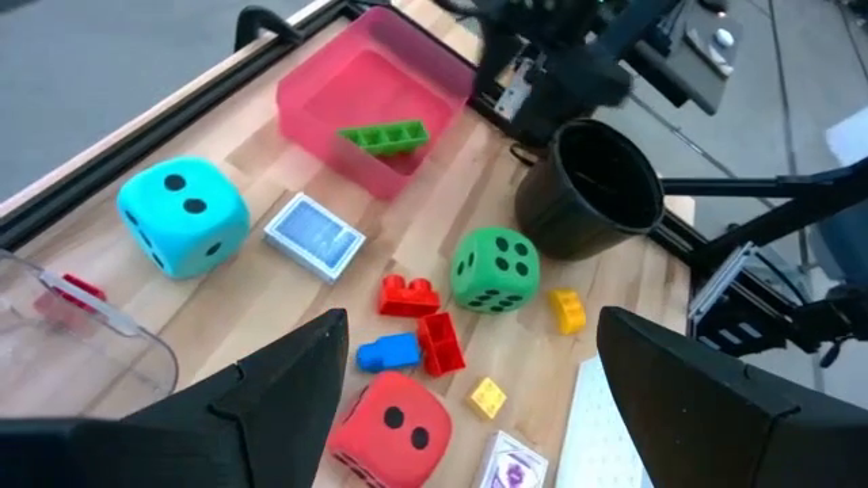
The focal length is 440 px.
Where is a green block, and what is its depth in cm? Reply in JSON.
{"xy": [495, 259], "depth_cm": 48.7}
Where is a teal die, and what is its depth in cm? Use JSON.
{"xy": [185, 214], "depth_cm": 36.8}
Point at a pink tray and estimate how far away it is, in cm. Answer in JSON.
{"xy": [381, 79], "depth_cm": 66.0}
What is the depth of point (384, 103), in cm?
63.9
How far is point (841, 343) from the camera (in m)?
0.755
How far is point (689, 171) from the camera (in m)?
2.606
